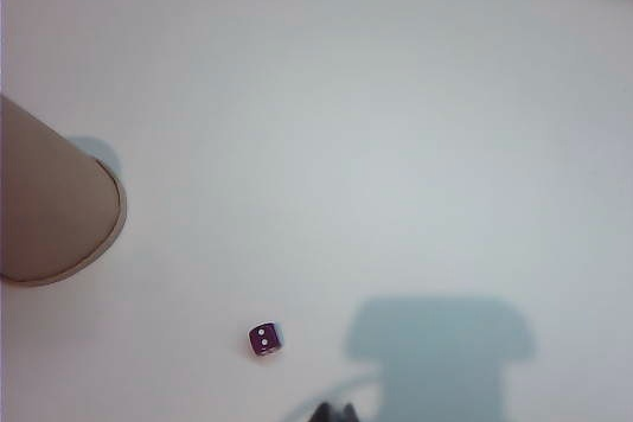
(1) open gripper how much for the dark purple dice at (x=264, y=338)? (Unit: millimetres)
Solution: 13
